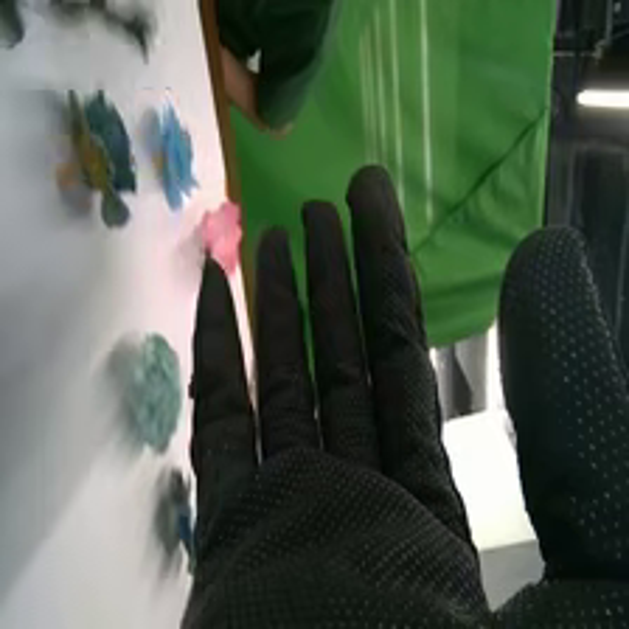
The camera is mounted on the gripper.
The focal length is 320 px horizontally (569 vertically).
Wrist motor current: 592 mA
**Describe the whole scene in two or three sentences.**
An open black hand with dotted grip texture reaches into a sideways view of a white surface. Several small colourful objects, including pink, blue and pale green ones, are spread over the surface. A green cloth or sheet hangs behind it, and part of a person's arm is visible near the top.

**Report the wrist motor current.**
The wrist motor current is 592 mA.

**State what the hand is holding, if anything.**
Nothing, it is open

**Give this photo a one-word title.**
Reaching

**What's the distance between the pale green flower seen at column 150, row 394 and the pink flower seen at column 220, row 237? Roughly is fine. Write numbers in words.**
fourteen centimetres

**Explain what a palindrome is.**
A palindrome is a word or phrase that reads the same forwards and backwards.

**Tell me which of the spot at column 71, row 138 and the pink flower seen at column 220, row 237 sits nearer to the lens.**
the spot at column 71, row 138

**is the pale green flower seen at column 150, row 394 more distant from the lens than the spot at column 456, row 203
Write 1 for yes and 0 for no.**
0

**depth of the spot at column 40, row 394
Roughly is fine. Write numbers in words.**
fifteen centimetres

